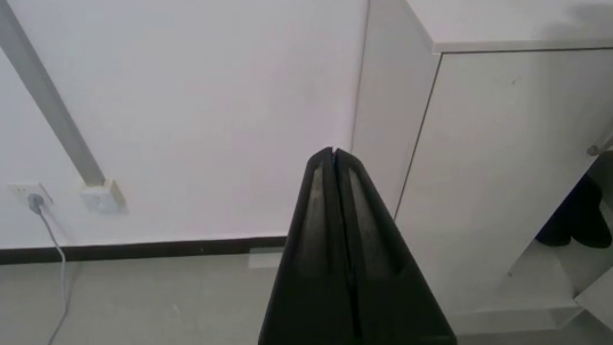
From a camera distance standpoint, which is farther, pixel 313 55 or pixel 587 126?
pixel 313 55

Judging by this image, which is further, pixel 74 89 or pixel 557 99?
pixel 74 89

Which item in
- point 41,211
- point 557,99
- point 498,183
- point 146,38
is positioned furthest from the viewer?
point 41,211

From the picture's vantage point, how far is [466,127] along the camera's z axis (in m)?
0.40

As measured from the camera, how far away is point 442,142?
41.0 cm

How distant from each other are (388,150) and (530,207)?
22.2 cm

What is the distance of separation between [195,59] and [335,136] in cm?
30.4

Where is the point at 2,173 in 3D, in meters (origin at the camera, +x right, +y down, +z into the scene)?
(-0.653, 0.001, 0.795)

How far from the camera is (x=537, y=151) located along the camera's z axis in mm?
445

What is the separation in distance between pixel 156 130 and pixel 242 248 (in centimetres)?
42.7

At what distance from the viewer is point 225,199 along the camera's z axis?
2.919 ft

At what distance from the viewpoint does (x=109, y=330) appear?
90.9 centimetres

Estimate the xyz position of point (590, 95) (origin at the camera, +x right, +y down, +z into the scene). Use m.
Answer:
(0.296, -0.080, 0.390)

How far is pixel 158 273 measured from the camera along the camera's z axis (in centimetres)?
100.6

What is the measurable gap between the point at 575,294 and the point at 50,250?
4.244 feet

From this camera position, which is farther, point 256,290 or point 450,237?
point 256,290

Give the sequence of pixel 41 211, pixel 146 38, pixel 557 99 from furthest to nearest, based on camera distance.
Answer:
pixel 41 211 → pixel 146 38 → pixel 557 99

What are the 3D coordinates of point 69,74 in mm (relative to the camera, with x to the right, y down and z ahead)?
(-409, -168, 640)

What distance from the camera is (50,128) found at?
0.72m

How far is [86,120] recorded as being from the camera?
2.324 ft

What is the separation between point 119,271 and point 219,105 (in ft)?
1.99

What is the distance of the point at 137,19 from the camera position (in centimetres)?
58.5

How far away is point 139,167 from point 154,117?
0.479ft
